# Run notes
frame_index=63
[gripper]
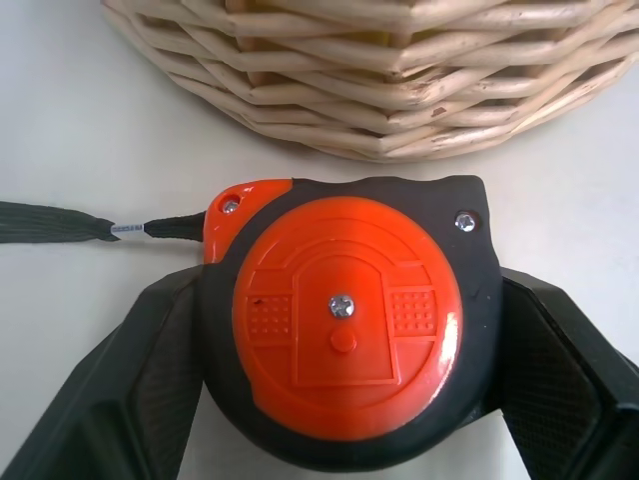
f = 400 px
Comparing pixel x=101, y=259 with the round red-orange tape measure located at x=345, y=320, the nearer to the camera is the round red-orange tape measure located at x=345, y=320.
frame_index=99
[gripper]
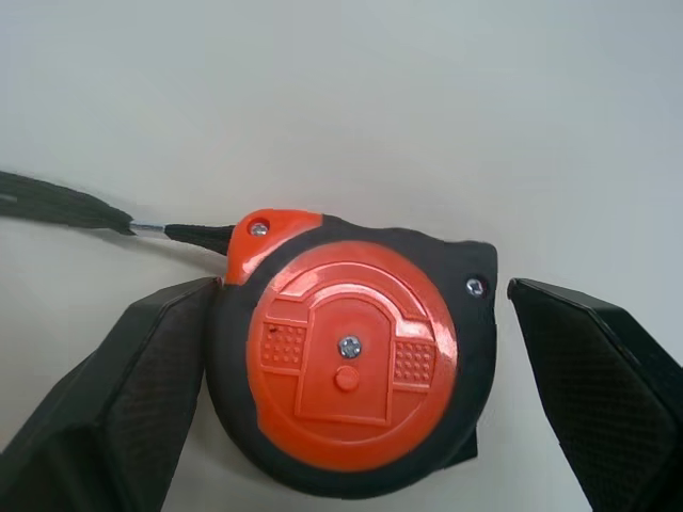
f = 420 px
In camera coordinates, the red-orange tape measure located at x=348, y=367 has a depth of 7.8 centimeters.
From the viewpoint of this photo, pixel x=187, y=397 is 7.8 centimeters away.
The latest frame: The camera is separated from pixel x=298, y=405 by 7.7 centimeters.
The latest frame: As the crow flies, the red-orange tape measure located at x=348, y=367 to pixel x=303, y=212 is 3.5 centimeters.
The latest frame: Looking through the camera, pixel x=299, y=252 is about 8.6 centimeters away.
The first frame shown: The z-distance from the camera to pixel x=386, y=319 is 7.0 centimeters.
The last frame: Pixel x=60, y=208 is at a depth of 10.1 centimeters.
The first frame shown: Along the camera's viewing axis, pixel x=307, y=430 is 6.6 centimeters out.
